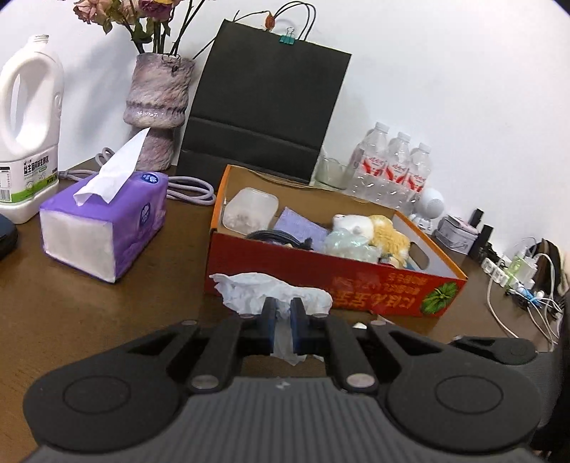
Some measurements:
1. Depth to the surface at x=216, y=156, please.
0.461 meters
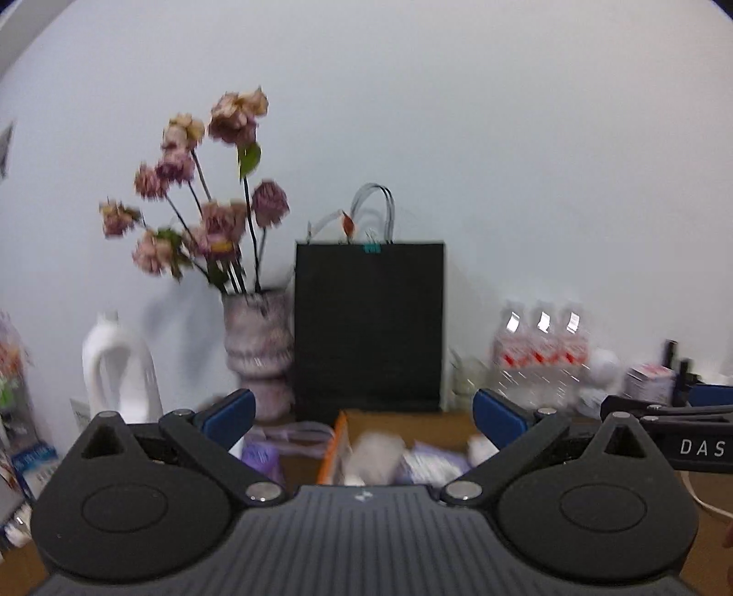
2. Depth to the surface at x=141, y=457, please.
0.062 meters
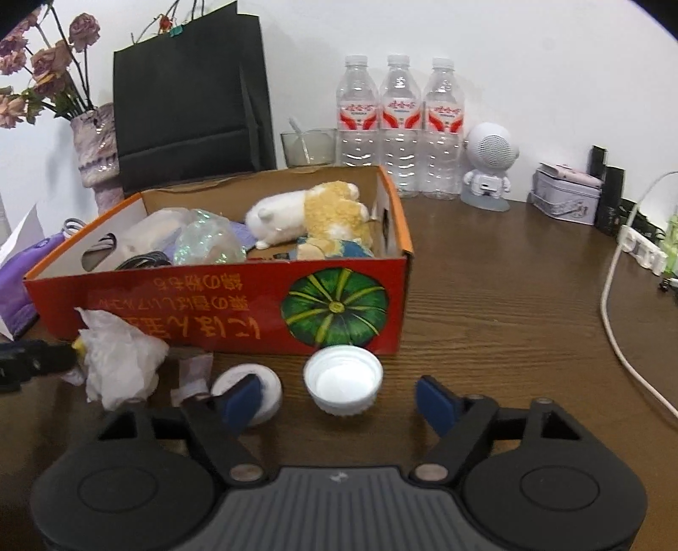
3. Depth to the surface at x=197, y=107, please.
0.346 meters
